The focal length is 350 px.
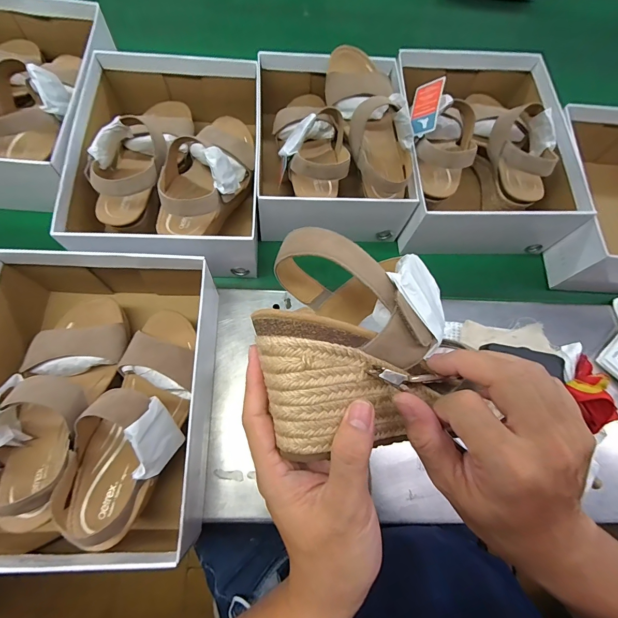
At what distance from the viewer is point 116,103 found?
0.555m

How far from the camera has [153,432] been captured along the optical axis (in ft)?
1.047

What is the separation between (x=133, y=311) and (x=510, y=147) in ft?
1.862

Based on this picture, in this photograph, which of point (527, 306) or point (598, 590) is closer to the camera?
point (598, 590)

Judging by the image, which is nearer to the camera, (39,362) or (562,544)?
(562,544)

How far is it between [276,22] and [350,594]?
0.911 metres

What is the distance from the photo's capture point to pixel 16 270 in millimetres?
401

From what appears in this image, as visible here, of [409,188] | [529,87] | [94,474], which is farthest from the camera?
[529,87]

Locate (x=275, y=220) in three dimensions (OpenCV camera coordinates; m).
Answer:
(-0.049, -0.125, 0.494)

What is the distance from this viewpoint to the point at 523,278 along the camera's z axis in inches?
21.85

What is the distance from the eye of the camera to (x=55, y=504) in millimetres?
280

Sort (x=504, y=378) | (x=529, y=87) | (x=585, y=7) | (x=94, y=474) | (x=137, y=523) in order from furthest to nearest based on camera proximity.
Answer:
(x=585, y=7) > (x=529, y=87) > (x=137, y=523) > (x=94, y=474) > (x=504, y=378)

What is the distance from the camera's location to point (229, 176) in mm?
456

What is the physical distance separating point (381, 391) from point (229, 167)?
37.5cm

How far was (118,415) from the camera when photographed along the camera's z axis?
1.001 feet

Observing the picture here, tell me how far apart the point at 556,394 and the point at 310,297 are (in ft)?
0.521

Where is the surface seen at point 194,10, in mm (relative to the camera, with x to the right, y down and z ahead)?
(-243, -627, 742)

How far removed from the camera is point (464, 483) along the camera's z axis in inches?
7.44

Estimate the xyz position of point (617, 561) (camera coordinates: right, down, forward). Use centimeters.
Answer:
(18.0, 14.8, 20.3)

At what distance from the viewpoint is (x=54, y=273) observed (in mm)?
426

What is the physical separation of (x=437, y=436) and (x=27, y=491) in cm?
37.9

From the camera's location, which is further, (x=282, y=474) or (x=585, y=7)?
(x=585, y=7)

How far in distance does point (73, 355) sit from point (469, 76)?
2.400 feet
